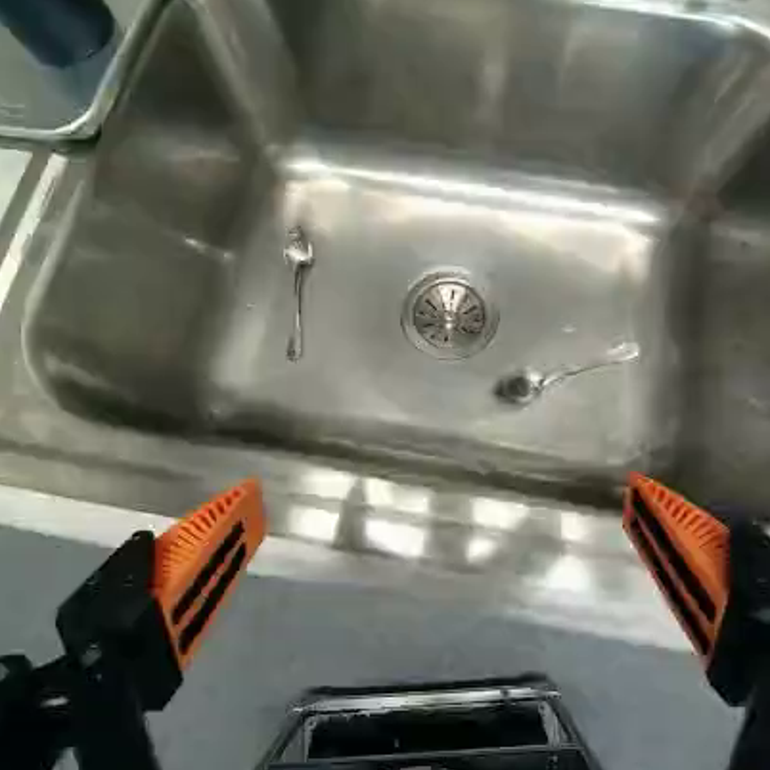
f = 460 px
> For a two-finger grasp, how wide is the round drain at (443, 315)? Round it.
9 centimetres
